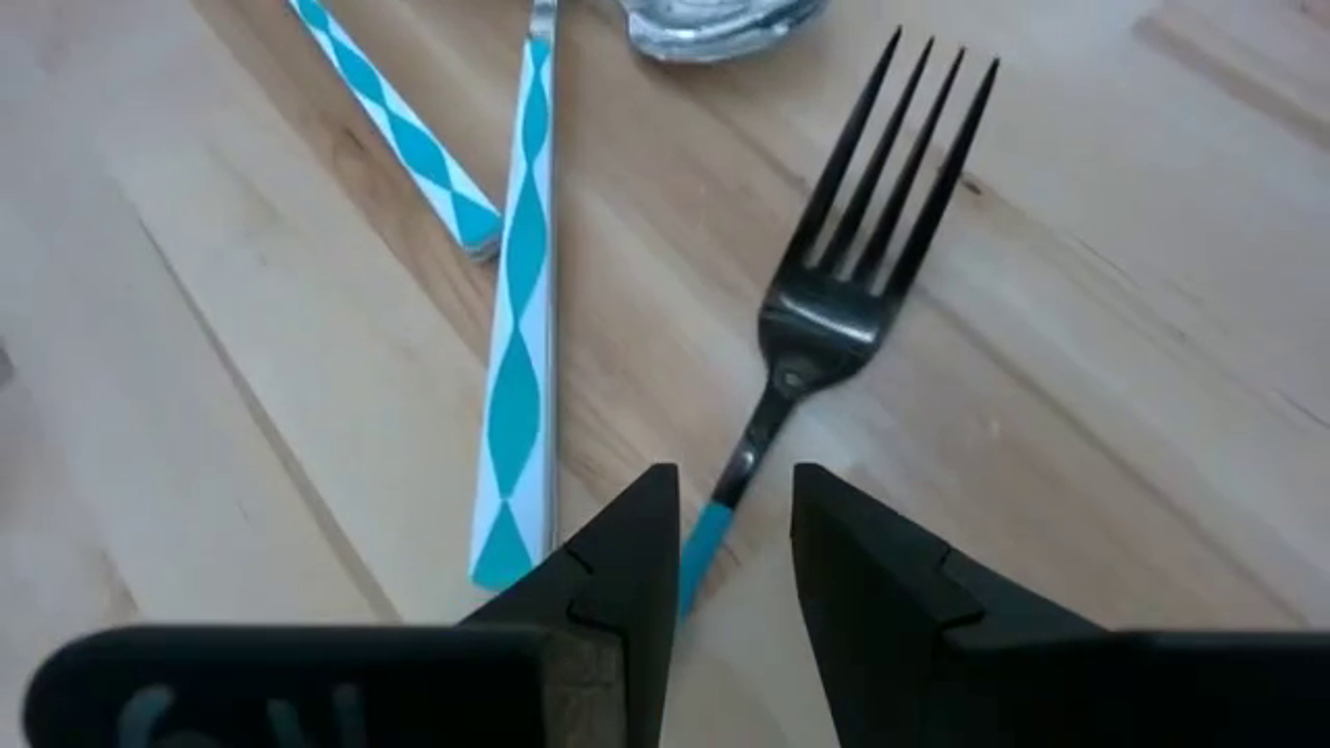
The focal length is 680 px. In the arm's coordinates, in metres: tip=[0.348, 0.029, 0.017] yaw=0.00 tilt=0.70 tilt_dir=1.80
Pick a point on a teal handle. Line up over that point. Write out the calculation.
Teal handle: at (703, 541)
Where the gripper would land: (751, 504)
Error right in the image ≈ -0.009 m
Error up in the image ≈ -0.007 m
Image right, in the arm's axes = (cos(yaw), sin(yaw)) = (cos(0.00), sin(0.00)) = (1.000, 0.000)
Image up, in the arm's axes = (-sin(yaw), cos(yaw)) = (0.000, 1.000)
Move = error right · image right + error up · image up = -0.009 · (1.000, 0.000) + (-0.007) · (0.000, 1.000) = (-0.009, -0.007) m
Target = tip + move = (0.348, 0.029) + (-0.009, -0.007) = (0.339, 0.022) m
Length of the move = √((-0.009)² + (-0.007)²) = 0.011 m
Lined up before the move (within 0.02 m)? 0.011 < 0.02, so yes
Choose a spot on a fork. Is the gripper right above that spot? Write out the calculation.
Fork: at (828, 312)
Where the gripper would land: (751, 504)
Error right in the image ≈ 0.016 m
Error up in the image ≈ 0.036 m
Image right, in the arm's axes = (cos(yaw), sin(yaw)) = (cos(0.00), sin(0.00)) = (1.000, 0.000)
Image up, in the arm's axes = (-sin(yaw), cos(yaw)) = (0.000, 1.000)
Move = error right · image right + error up · image up = 0.016 · (1.000, 0.000) + 0.036 · (0.000, 1.000) = (0.016, 0.036) m
Target = tip + move = (0.348, 0.029) + (0.016, 0.036) = (0.364, 0.065) m
Length of the move = √(0.016² + 0.036²) = 0.039 m
Lined up (within 0.02 m)? 0.039 ≥ 0.02, so no
